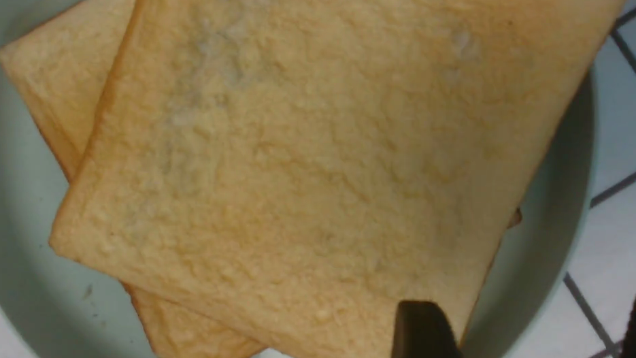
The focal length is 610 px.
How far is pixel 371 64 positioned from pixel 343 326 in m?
0.070

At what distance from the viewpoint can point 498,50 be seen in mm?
162

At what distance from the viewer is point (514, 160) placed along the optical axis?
0.529 feet

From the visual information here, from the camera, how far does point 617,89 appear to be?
0.195 metres

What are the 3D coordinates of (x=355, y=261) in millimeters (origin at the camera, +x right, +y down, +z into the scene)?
(10, 22, 164)

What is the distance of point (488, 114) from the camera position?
0.532ft

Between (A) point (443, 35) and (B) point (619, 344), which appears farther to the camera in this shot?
(A) point (443, 35)

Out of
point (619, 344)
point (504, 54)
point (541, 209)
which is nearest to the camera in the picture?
point (619, 344)

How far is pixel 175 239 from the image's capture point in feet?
0.557

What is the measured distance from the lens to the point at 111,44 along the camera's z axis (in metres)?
0.193

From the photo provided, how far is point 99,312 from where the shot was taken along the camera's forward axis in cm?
21.3

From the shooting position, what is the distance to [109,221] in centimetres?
17.2

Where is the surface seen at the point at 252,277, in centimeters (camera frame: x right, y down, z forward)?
(-1.8, 2.7, 16.7)

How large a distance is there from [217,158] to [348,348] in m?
0.063

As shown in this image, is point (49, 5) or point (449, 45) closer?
point (449, 45)

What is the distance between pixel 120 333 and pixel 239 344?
47mm

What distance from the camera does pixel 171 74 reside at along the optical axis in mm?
172

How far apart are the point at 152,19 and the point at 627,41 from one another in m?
0.144

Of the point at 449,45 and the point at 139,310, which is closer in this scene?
the point at 449,45

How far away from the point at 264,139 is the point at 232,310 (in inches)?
1.89

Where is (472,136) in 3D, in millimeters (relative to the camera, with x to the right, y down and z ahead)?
(40, -11, 163)

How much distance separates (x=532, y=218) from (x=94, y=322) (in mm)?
151

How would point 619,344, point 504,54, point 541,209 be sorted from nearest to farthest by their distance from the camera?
point 619,344 < point 504,54 < point 541,209
